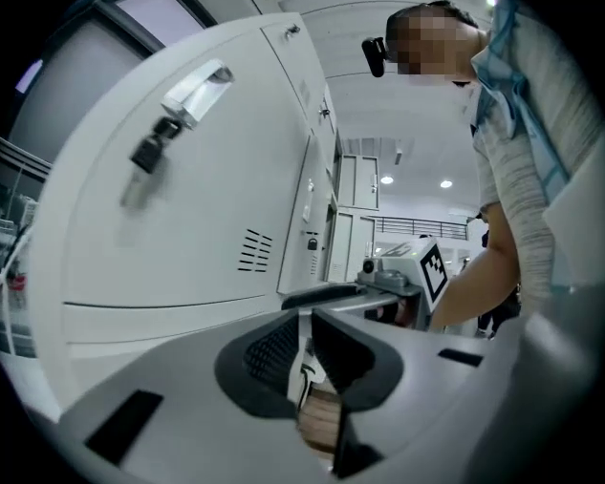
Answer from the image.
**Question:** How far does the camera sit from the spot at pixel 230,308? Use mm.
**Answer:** 171 millimeters

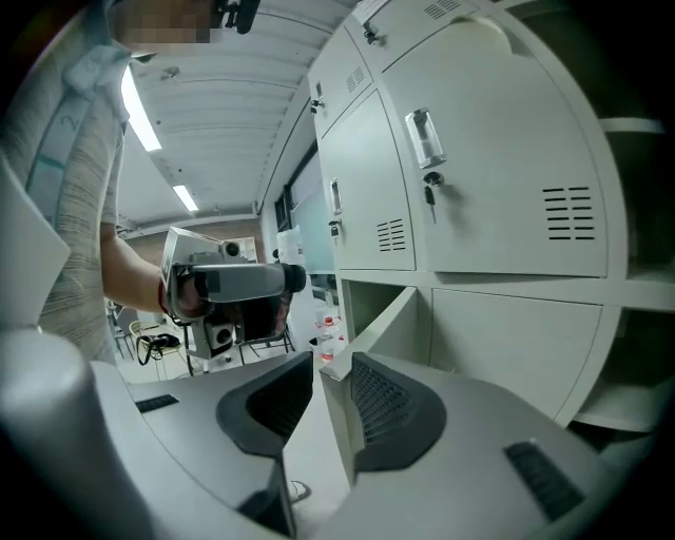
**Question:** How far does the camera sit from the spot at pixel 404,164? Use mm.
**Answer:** 247 millimeters

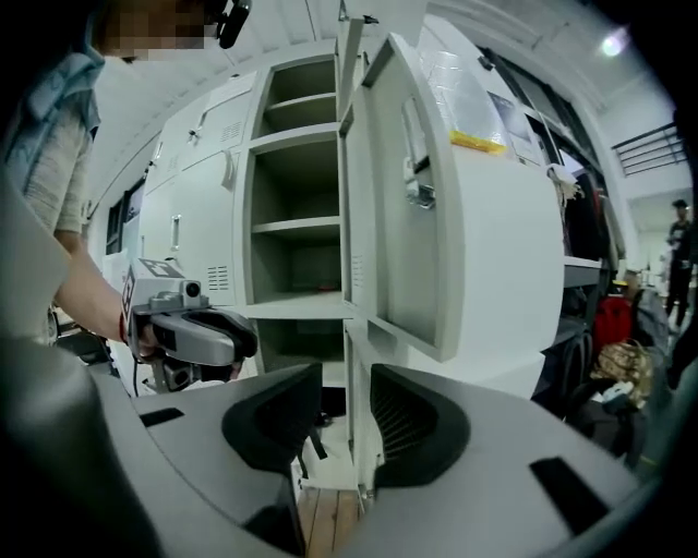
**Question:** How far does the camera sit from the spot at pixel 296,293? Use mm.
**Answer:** 544 millimeters

